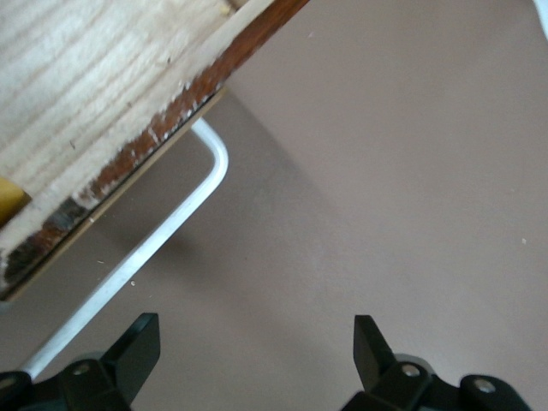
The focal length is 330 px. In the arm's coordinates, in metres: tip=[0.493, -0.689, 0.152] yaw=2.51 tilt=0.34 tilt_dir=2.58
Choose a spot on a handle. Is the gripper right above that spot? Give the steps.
Handle: at (171, 226)
Spot straight below the gripper: (209, 265)
Offset right in the picture ≈ -0.033 m
Offset up in the picture ≈ 0.039 m
Picture right, in the arm's axes = (cos(yaw), sin(yaw)) = (cos(2.51), sin(2.51)) = (-0.807, 0.590)
Picture up, in the arm's axes = (-sin(yaw), cos(yaw)) = (-0.590, -0.807)
Move = offset right × picture right + offset up × picture up = -0.033 × (-0.807, 0.590) + 0.039 × (-0.590, -0.807) = (0.004, -0.051) m
New position = tip + move = (0.493, -0.689) + (0.004, -0.051) = (0.497, -0.740) m
Length of the move = √(0.004² + (-0.051)²) = 0.051 m
Lined up (within 0.02 m)? 0.051 ≥ 0.02, so no
